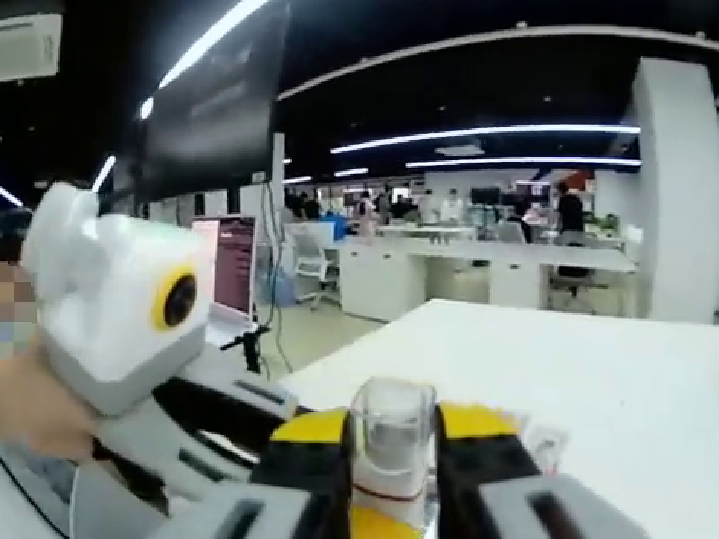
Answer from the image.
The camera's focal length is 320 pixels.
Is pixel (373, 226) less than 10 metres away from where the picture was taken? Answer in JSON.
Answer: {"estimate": true}
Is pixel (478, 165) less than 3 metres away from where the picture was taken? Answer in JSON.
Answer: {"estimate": false}
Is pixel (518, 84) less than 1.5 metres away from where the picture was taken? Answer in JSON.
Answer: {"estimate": false}
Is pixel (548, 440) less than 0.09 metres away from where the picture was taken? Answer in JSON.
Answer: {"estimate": false}
